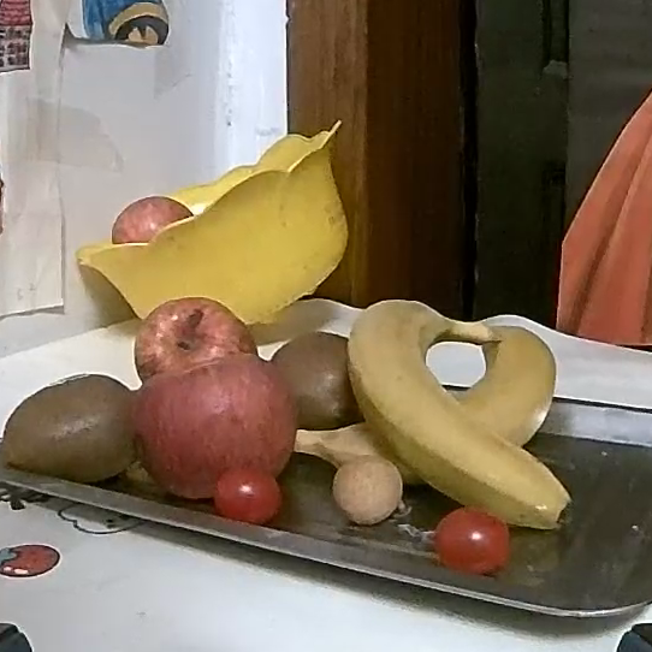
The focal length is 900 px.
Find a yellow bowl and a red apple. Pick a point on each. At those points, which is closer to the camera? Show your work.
Yellow bowl: at (264, 235), depth ≈ 58.3 cm
Red apple: at (217, 419), depth ≈ 35.6 cm
Comparison: 35.6 < 58.3
Closer: red apple
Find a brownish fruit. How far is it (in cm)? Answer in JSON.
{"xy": [316, 381], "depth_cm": 42.4}
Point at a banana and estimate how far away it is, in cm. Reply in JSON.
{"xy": [431, 430], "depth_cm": 34.6}
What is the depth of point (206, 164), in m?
0.801
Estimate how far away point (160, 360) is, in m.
0.459
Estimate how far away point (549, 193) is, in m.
0.951
